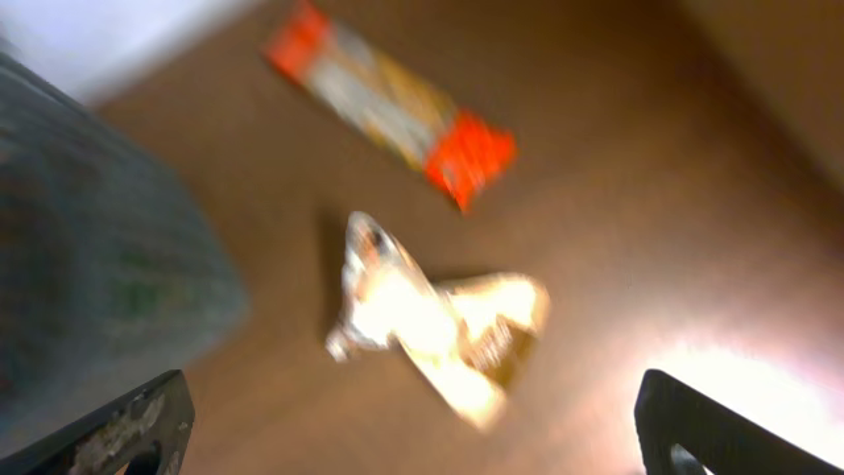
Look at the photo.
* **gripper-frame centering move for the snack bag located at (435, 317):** 15 mm to the right / 172 mm down
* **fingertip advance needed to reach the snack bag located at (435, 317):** 273 mm
